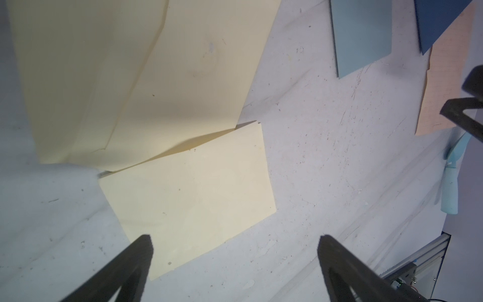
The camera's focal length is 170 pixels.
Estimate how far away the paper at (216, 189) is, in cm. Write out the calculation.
Actual span ~ 14.5 cm
Edges: (124, 230), (267, 168)
Span in the image = sqrt((267 - 124)**2 + (230 - 168)**2) = 156 px
Distance = focal length * actual span / span in the image = 170 * 14.5 / 156 = 15.8 cm
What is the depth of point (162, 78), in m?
0.132
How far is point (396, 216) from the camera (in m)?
0.348
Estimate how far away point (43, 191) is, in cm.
11.9
